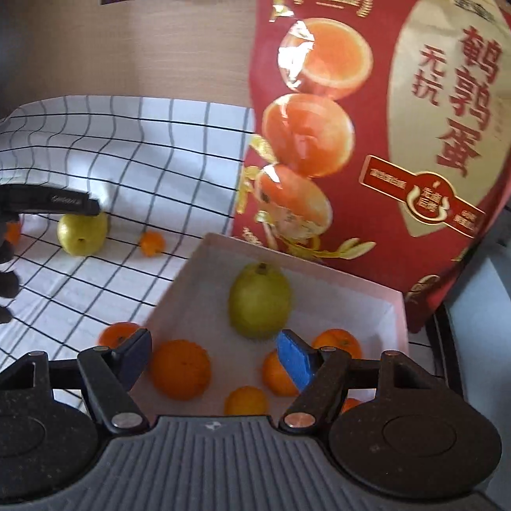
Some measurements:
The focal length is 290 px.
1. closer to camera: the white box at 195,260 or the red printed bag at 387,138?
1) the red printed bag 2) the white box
1
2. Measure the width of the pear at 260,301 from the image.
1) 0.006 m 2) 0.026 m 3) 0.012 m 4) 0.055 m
4
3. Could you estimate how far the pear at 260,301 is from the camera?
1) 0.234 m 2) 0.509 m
1
